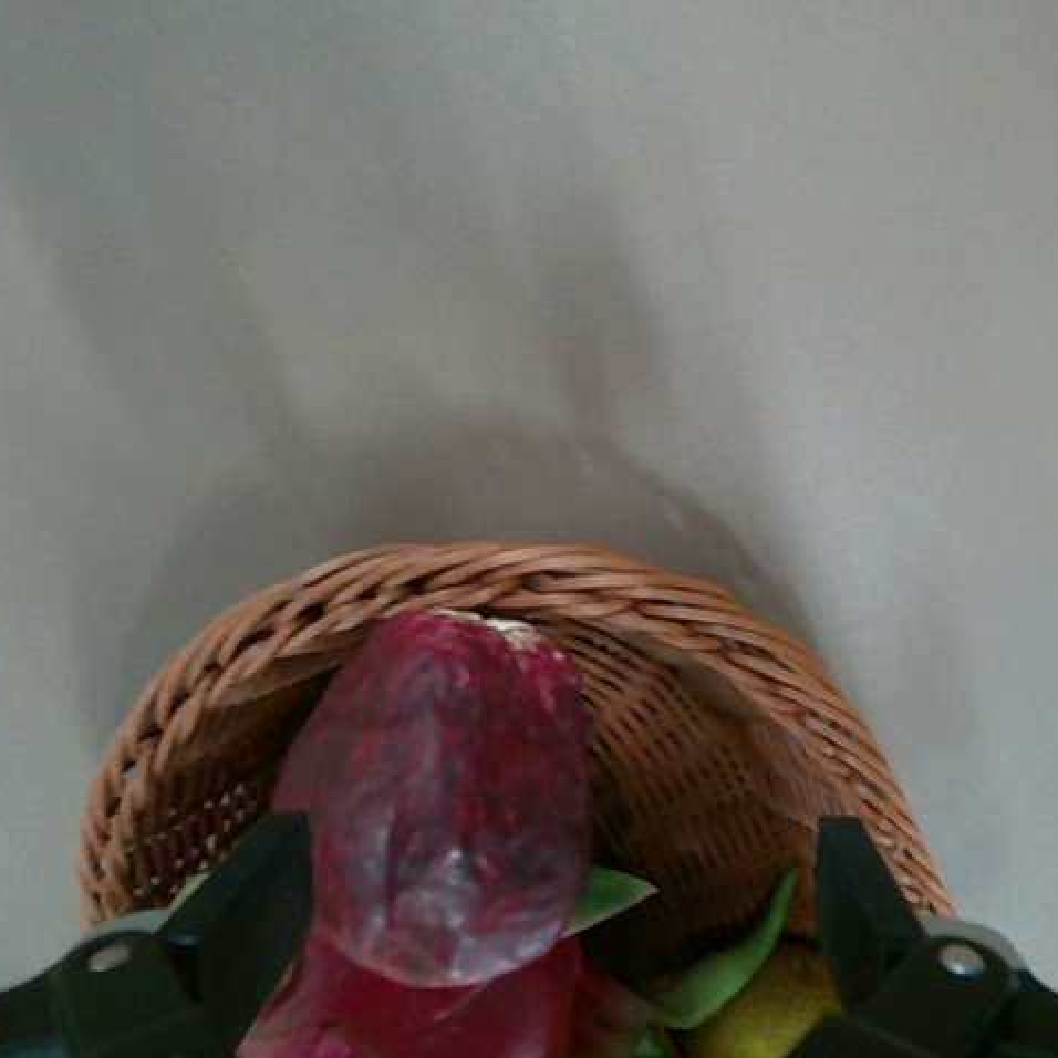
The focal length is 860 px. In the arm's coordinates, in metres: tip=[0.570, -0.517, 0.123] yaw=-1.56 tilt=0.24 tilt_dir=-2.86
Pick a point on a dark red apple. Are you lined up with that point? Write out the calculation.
Dark red apple: at (445, 797)
Spot straight below the gripper: (562, 719)
Gap right in the image: about -0.026 m
Gap up in the image: about 0.000 m
Image right, in the arm's axes = (cos(yaw), sin(yaw)) = (cos(-1.56), sin(-1.56)) = (0.011, -1.000)
Image up, in the arm's axes = (-sin(yaw), cos(yaw)) = (1.000, 0.011)
Move = gap right * image right + gap up * image up = -0.026 * (0.011, -1.000) + 0.000 * (1.000, 0.011) = (0.000, 0.026) m
New position = tip + move = (0.570, -0.517) + (0.000, 0.026) = (0.570, -0.491) m
Length of the move = sqrt(0.000^2 + 0.026^2) = 0.026 m
Lined up (within 0.02 m)? 0.026 >= 0.02, so no
